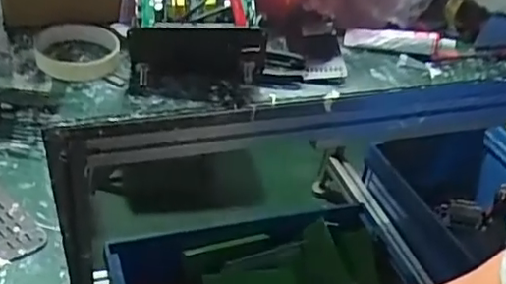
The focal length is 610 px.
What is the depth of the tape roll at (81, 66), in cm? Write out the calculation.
Edge pixels: (33, 50), (120, 50)
Actual size ~ 8.9 cm
Size in the image = 120 - 33 = 87 px
Distance from the camera = focal length * actual size / size in the image = 610 * 8.9 / 87 = 62.4 cm
